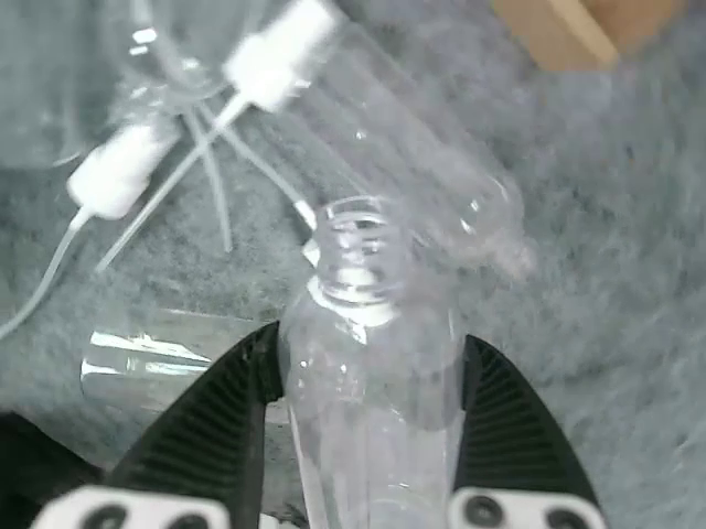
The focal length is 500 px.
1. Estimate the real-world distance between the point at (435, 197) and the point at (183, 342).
Around 13.3 centimeters, point to point.
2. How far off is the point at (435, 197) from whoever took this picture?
Approximately 21.4 centimeters.
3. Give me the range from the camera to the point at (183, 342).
Its depth is about 23.2 centimeters.
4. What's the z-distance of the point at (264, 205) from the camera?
It's roughly 21.3 centimeters from the lens.
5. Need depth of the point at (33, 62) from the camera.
That's 19.2 centimeters.
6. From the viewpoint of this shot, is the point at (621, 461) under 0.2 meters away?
no
